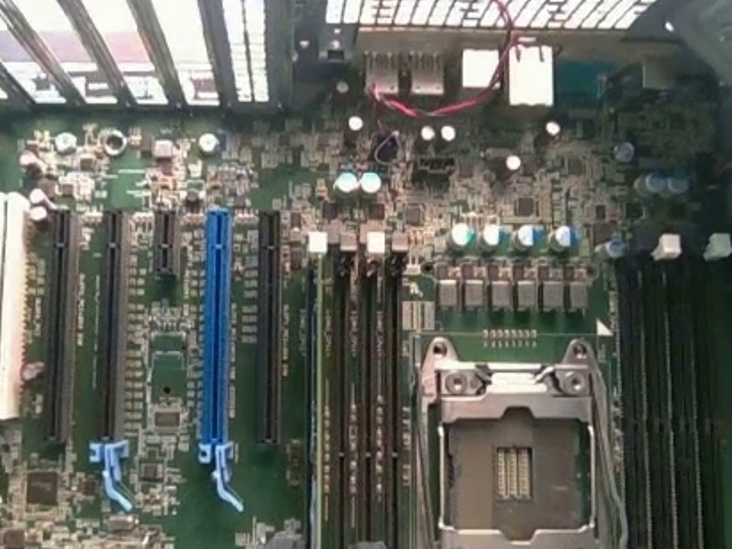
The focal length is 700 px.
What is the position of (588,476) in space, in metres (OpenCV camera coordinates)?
(0.087, 0.080, 0.284)

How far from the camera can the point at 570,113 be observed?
306 mm

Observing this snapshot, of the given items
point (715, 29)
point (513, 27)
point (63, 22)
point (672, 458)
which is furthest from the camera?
point (672, 458)

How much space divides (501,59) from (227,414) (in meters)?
0.17

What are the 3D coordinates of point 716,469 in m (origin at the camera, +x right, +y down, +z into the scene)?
(0.138, 0.077, 0.289)

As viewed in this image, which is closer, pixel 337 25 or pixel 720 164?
pixel 337 25

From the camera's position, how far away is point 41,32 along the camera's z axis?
0.22m

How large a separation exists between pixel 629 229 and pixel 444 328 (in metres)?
0.09

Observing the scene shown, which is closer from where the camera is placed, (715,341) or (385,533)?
(385,533)

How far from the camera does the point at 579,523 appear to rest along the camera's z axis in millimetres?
280

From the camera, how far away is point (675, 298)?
297mm

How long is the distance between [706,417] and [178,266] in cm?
21.8

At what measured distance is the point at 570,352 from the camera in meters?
0.29

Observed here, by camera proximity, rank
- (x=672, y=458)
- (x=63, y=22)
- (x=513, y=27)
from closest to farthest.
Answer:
(x=63, y=22) < (x=513, y=27) < (x=672, y=458)

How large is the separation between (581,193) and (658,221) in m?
0.03

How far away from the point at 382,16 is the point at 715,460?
21.5 cm

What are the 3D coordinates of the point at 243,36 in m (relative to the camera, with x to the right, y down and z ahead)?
(-0.039, -0.076, 0.223)

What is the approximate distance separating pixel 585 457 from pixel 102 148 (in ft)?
0.76

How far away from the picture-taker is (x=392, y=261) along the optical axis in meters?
0.28

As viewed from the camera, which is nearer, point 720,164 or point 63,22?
point 63,22

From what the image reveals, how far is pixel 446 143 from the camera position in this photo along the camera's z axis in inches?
11.60

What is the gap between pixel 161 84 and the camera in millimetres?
260

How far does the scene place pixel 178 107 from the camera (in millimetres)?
284
